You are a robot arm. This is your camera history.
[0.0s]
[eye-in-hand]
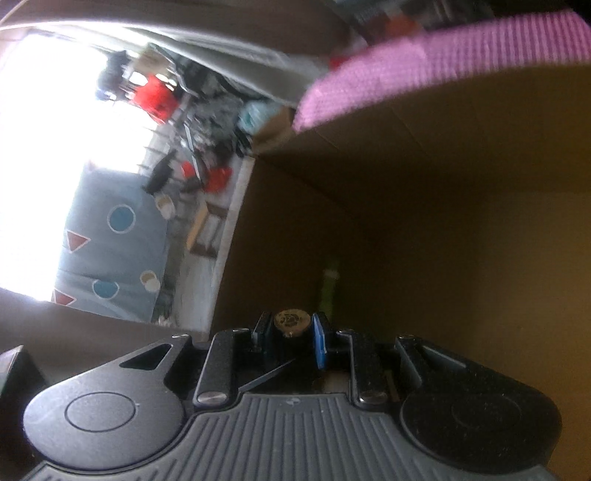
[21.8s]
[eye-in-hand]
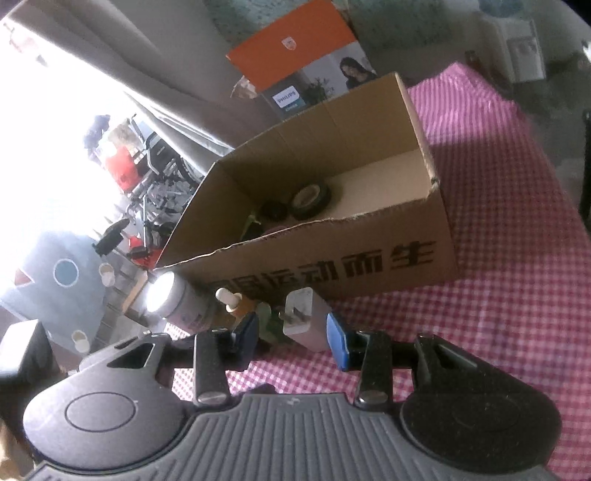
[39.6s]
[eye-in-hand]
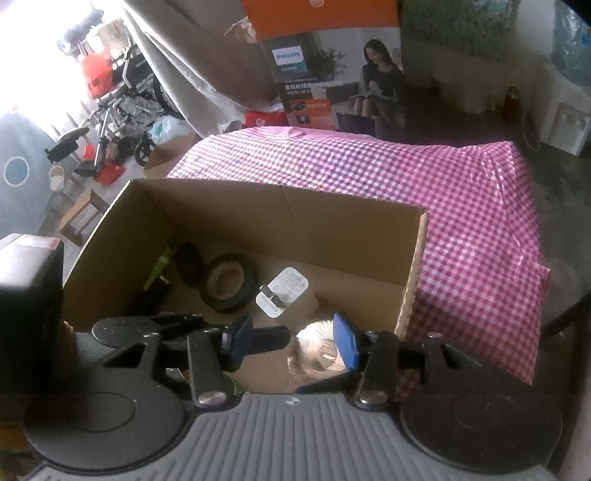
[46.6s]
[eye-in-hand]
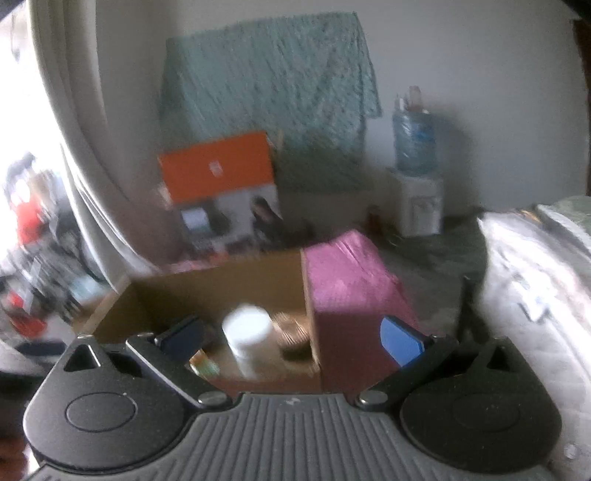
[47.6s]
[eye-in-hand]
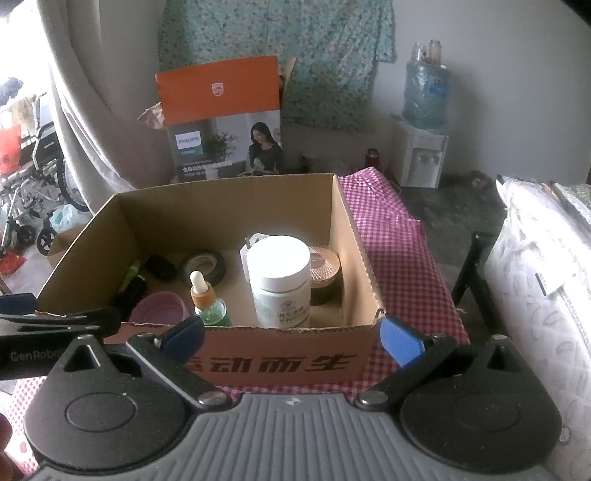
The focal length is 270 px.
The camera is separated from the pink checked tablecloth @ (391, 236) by 372 mm.
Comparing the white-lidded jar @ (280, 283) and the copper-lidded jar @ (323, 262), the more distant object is the copper-lidded jar.
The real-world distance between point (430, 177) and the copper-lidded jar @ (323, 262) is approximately 1397 mm.
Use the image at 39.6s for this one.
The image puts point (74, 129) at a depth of 1063 mm.
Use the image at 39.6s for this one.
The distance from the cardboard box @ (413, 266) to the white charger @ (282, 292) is 106 mm.
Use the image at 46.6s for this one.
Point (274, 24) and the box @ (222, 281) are 1535 mm apart.
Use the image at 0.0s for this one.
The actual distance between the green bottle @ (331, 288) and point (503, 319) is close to 143 mm.
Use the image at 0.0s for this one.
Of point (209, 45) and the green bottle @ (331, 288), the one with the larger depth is point (209, 45).
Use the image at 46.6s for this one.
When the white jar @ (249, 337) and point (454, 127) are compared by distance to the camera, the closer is the white jar @ (249, 337).
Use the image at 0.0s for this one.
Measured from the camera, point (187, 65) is 1096 mm away.
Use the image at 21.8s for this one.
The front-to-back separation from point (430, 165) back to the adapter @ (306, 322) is 68 mm.
